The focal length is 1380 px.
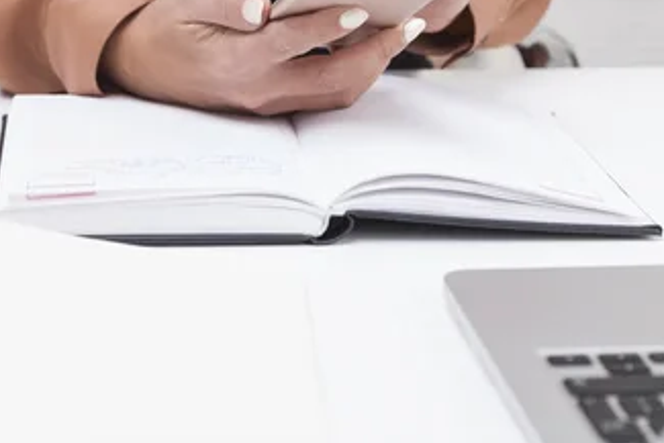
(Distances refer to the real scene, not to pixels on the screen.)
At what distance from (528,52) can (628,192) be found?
54 cm

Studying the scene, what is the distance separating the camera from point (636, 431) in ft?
1.72

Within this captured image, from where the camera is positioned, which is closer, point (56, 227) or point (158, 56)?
point (56, 227)

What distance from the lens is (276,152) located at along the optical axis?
2.76 feet

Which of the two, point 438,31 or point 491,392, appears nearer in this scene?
point 491,392

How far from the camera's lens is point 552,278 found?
0.69 m

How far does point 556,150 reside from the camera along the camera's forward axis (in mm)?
869

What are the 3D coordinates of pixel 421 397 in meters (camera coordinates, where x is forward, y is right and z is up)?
(0.60, 0.04, -0.08)

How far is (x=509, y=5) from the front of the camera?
1.17 m

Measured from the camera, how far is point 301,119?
3.03ft

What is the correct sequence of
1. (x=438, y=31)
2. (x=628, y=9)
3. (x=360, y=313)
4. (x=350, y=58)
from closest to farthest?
(x=360, y=313), (x=350, y=58), (x=438, y=31), (x=628, y=9)

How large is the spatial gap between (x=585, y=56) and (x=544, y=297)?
1.88m

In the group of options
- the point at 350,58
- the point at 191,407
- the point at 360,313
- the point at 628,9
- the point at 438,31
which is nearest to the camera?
the point at 191,407

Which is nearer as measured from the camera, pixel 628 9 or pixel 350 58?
pixel 350 58

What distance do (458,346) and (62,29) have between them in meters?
0.48

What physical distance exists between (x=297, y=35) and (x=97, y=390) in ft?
1.23

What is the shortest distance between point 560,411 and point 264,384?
0.39ft

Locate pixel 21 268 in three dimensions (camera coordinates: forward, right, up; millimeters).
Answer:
(649, -147, -22)

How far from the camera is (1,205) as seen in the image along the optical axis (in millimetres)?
757

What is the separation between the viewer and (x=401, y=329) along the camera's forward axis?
67 cm

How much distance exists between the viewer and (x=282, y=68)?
2.93 feet

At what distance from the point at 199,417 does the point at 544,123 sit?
455 millimetres

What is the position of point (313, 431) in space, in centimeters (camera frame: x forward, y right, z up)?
(54, -1, -8)
